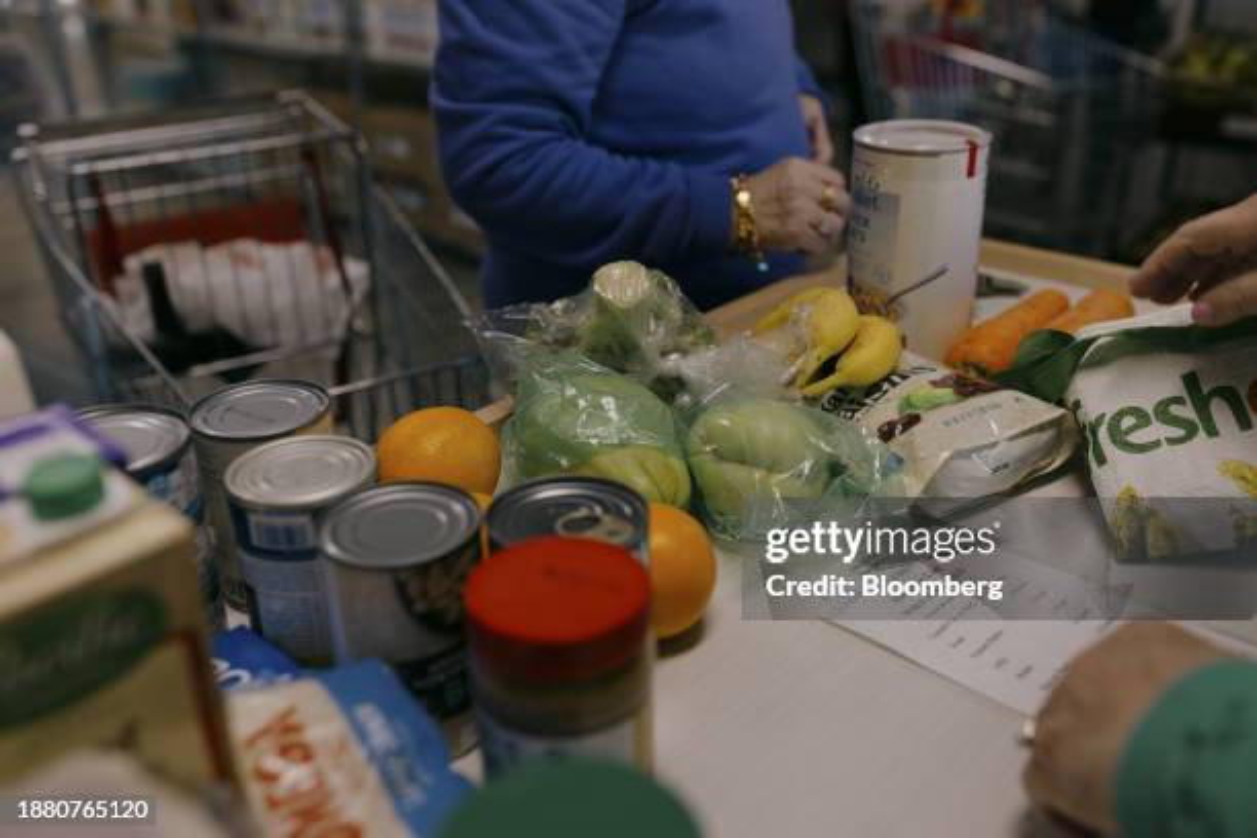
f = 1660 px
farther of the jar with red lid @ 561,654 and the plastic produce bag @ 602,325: The plastic produce bag
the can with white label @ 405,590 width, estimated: 0.076 metres
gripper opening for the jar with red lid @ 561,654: 0.080 metres
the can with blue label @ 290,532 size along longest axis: 0.107 metres
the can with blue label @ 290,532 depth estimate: 0.821 metres
